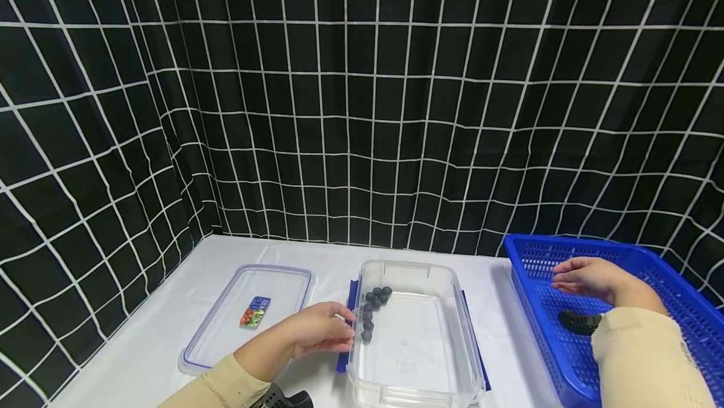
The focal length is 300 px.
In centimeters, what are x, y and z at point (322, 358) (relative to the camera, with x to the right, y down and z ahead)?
(-6.5, 27.8, 49.0)

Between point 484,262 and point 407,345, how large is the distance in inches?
11.97

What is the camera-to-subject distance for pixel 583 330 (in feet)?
1.413

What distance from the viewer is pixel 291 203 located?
0.708 meters

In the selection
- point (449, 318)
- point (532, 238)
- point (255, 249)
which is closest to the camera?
point (449, 318)

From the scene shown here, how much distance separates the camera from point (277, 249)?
72.8 cm

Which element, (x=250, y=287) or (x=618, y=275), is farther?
(x=250, y=287)

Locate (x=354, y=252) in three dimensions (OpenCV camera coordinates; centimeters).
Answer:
(-2.0, 13.1, 74.1)

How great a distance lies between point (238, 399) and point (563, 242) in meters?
0.645

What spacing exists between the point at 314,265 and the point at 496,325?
14.95 inches

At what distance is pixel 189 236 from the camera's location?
0.682 meters

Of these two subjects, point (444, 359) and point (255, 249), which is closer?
point (444, 359)

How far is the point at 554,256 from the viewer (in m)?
0.636

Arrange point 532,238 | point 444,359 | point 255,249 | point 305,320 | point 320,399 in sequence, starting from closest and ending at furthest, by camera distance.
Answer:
point 305,320 < point 320,399 < point 444,359 < point 532,238 < point 255,249

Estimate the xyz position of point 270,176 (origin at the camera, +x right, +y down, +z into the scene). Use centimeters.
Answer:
(-20.6, -6.9, 67.7)

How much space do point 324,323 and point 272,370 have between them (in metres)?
0.087

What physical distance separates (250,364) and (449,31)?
60.6cm

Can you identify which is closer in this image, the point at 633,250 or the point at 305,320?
the point at 305,320

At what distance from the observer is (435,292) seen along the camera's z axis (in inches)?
23.88

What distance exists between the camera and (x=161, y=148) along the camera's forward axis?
21.40 inches

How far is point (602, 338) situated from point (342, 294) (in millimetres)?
400

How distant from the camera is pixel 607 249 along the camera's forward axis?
25.01 inches

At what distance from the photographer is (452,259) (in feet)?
2.347
